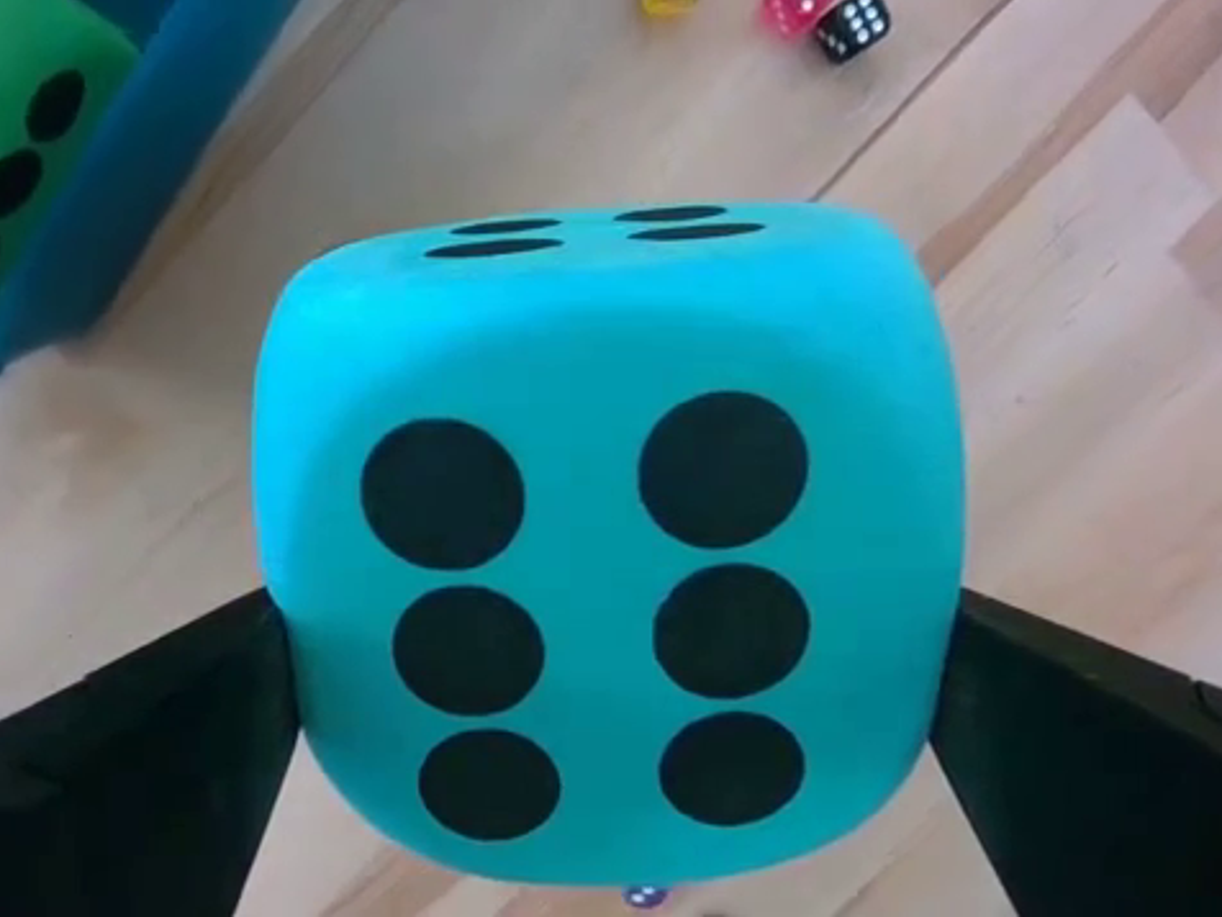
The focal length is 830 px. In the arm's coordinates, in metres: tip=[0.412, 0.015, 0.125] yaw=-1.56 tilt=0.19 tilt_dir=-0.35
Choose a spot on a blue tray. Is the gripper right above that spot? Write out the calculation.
Blue tray: pixel (196, 60)
Spot straight below the gripper: (613, 607)
Gap right in the image ≈ -0.081 m
Gap up in the image ≈ 0.096 m
Image right, in the arm's axes = (cos(yaw), sin(yaw)) = (cos(-1.56), sin(-1.56)) = (0.011, -1.000)
Image up, in the arm's axes = (-sin(yaw), cos(yaw)) = (1.000, 0.011)
Move = gap right × image right + gap up × image up = -0.081 × (0.011, -1.000) + 0.096 × (1.000, 0.011) = (0.095, 0.082) m
New position = tip + move = (0.412, 0.015) + (0.095, 0.082) = (0.507, 0.097) m
Distance to move = √(0.095² + 0.082²) = 0.125 m
Lined up (within 0.02 m)? 0.125 ≥ 0.02, so no
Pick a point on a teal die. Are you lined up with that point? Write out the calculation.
Teal die: pixel (612, 432)
Spot straight below the gripper: (613, 607)
Gap right in the image ≈ -0.004 m
Gap up in the image ≈ 0.026 m
Image right, in the arm's axes = (cos(yaw), sin(yaw)) = (cos(-1.56), sin(-1.56)) = (0.011, -1.000)
Image up, in the arm's axes = (-sin(yaw), cos(yaw)) = (1.000, 0.011)
Move = gap right × image right + gap up × image up = -0.004 × (0.011, -1.000) + 0.026 × (1.000, 0.011) = (0.026, 0.004) m
New position = tip + move = (0.412, 0.015) + (0.026, 0.004) = (0.438, 0.019) m
Distance to move = √(0.026² + 0.004²) = 0.026 m
Lined up (within 0.02 m)? 0.026 ≥ 0.02, so no
